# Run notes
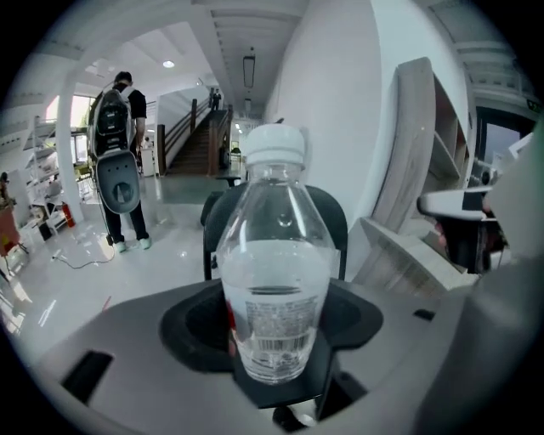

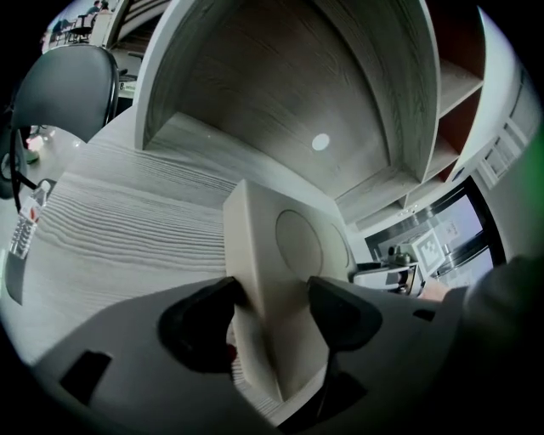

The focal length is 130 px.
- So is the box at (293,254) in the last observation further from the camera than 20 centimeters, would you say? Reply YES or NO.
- NO.
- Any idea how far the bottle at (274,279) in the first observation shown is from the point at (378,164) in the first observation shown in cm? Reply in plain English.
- Close to 47.3 centimeters.
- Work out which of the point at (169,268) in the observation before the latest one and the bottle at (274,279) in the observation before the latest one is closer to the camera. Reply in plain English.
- The bottle at (274,279) in the observation before the latest one is closer.
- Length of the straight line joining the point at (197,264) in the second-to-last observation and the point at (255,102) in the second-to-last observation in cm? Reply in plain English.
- 463.4 centimeters
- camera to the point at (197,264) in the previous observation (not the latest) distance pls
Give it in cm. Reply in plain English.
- Depth: 91.8 centimeters.
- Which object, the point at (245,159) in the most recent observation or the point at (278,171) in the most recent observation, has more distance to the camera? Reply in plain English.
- Probably the point at (278,171) in the most recent observation.
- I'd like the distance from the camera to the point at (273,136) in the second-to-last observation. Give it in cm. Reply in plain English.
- It's roughly 6.4 centimeters from the lens.
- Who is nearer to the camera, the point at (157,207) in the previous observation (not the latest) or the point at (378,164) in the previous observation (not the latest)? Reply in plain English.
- The point at (378,164) in the previous observation (not the latest) sits closer.
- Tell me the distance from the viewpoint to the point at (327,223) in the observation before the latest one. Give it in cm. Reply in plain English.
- I'd say 36.7 centimeters.
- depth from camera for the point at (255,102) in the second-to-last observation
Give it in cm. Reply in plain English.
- 324.8 centimeters or so.
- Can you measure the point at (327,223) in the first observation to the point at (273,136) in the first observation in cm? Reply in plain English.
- Straight line: 35.0 centimeters.
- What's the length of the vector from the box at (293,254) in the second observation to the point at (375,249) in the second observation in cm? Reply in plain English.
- I'd say 258.1 centimeters.
